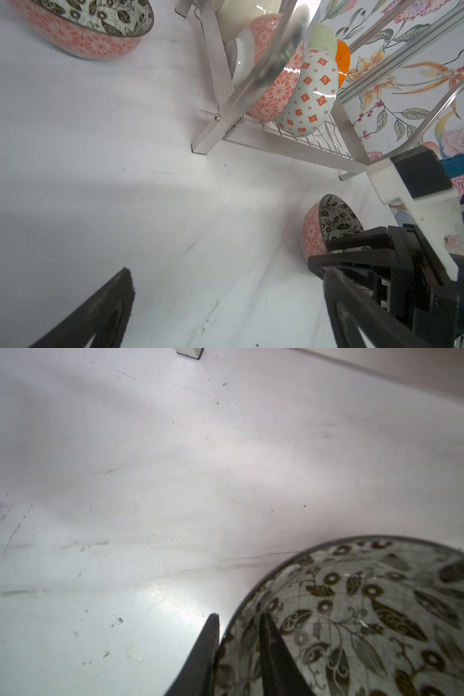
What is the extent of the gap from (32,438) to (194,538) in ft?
0.565

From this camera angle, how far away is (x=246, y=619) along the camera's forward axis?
0.278ft

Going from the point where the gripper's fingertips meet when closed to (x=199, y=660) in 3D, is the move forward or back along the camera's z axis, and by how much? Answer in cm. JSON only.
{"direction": "back", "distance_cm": 2.9}

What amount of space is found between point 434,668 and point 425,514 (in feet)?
0.237

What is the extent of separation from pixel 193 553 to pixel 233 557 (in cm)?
2.9

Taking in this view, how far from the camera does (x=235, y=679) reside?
0.081 metres

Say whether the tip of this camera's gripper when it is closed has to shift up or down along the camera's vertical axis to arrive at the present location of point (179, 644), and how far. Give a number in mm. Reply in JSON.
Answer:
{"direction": "down", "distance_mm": 32}

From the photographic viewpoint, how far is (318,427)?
122 mm

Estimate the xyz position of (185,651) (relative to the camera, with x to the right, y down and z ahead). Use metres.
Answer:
(-0.031, 0.083, 0.138)

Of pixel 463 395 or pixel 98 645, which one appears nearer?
pixel 463 395

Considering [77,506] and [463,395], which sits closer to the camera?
[463,395]

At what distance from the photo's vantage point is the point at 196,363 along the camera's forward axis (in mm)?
141

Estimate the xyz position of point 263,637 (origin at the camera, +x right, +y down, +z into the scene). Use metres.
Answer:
(0.013, 0.043, 0.080)

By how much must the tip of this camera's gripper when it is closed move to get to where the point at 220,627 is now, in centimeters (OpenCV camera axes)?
(-0.9, 2.0, 3.6)

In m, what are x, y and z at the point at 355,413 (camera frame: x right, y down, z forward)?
(0.078, -0.064, 0.117)

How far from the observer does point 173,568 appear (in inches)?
5.55

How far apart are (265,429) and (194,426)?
0.052m

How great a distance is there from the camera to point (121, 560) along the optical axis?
150 mm

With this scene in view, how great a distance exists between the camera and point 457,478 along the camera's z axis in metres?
0.105

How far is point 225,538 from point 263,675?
0.076 metres

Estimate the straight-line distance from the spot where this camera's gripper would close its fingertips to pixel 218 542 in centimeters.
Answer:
5.1

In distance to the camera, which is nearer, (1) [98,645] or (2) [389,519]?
(2) [389,519]

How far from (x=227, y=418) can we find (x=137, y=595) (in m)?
0.135

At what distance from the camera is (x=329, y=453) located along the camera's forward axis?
0.120m

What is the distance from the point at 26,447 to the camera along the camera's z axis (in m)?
0.173
